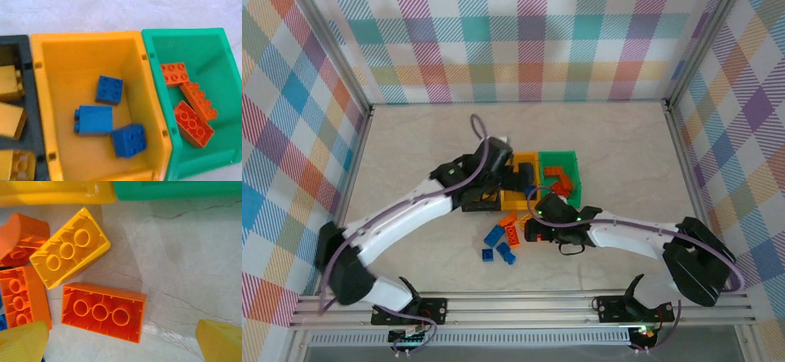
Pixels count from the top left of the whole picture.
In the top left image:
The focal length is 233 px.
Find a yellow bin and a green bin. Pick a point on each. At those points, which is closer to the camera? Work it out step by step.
Yellow bin: pixel (70, 39), depth ≈ 24.0 cm
Green bin: pixel (235, 90), depth ≈ 29.6 cm
Depths: 24.0 < 29.6
Closer: yellow bin
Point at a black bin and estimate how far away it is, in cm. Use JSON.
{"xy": [25, 46], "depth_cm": 22.5}
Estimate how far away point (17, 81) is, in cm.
25.9
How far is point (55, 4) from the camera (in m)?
0.333
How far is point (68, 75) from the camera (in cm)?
30.6
